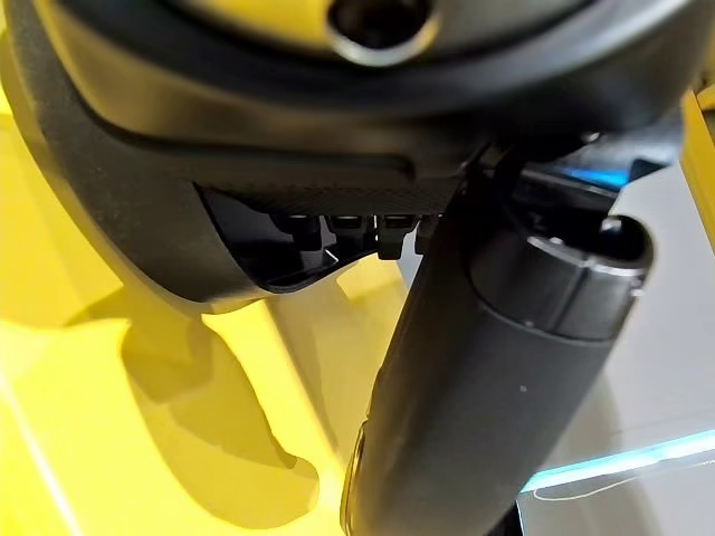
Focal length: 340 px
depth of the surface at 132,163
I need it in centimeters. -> 6.8 centimetres
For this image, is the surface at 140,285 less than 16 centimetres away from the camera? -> Yes
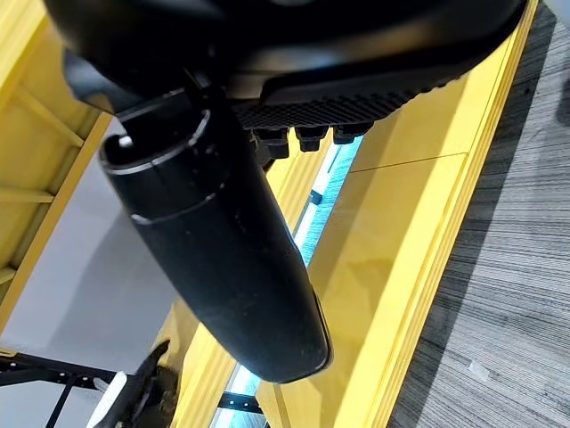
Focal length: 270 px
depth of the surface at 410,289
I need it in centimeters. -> 48.0 centimetres
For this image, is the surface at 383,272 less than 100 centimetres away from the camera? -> Yes
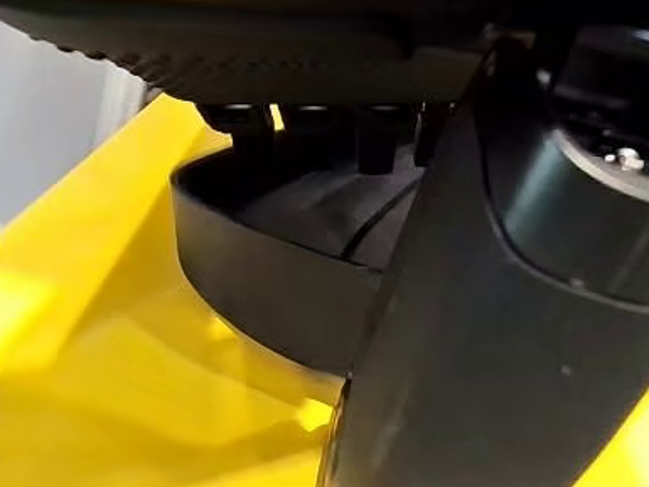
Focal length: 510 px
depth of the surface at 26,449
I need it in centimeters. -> 10.5 centimetres
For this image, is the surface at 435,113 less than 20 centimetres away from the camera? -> Yes
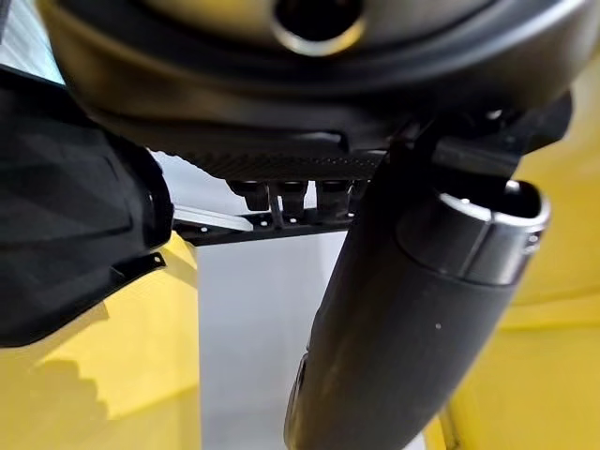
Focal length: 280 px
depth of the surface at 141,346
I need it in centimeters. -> 14.4 centimetres
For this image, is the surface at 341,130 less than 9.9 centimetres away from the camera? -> Yes
